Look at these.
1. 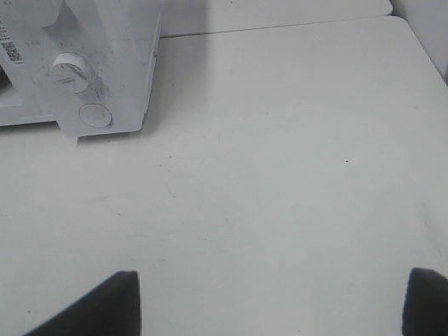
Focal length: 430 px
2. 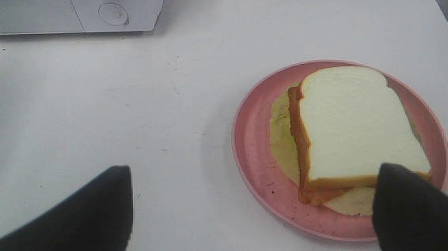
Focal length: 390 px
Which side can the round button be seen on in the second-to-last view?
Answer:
Left
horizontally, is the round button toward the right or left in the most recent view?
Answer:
Left
